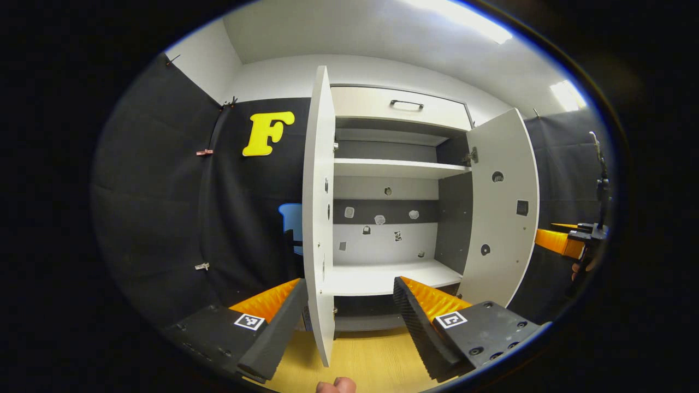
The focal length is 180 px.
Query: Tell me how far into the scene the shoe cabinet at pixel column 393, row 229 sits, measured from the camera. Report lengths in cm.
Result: It's 70.6 cm away.
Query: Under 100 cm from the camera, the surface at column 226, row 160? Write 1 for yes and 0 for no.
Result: 1
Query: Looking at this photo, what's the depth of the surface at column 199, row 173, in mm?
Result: 629 mm.
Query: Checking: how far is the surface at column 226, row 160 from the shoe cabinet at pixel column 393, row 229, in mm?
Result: Roughly 889 mm.
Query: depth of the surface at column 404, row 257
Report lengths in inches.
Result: Roughly 27.9 in.
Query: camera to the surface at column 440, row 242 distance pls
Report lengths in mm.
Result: The surface at column 440, row 242 sits about 684 mm away.
